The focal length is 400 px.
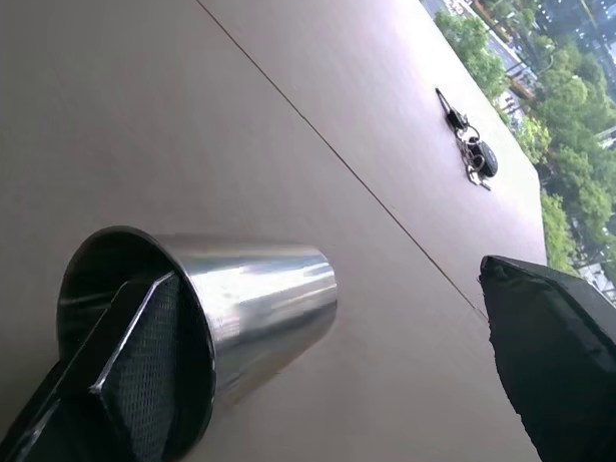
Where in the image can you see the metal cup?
(252, 299)

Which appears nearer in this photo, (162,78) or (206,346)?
(206,346)

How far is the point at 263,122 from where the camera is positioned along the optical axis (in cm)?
23.9

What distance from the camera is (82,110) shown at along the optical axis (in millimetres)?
156

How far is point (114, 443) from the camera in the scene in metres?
0.061

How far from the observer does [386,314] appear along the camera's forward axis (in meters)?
0.243

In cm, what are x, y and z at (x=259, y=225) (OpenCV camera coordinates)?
(-2.4, -0.3, 20.0)

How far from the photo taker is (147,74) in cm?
18.8

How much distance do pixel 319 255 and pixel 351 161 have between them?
0.487 feet

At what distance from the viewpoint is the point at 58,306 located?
0.094m

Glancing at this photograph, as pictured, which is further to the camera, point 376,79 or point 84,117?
point 376,79

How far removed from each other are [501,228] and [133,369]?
0.476 m

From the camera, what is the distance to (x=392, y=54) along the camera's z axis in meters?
0.444

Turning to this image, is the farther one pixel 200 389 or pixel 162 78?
pixel 162 78

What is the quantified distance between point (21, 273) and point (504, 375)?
0.447 feet

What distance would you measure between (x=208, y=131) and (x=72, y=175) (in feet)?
0.250

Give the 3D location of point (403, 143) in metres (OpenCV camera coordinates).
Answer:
(0.089, -0.081, 0.370)

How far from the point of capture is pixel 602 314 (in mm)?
67
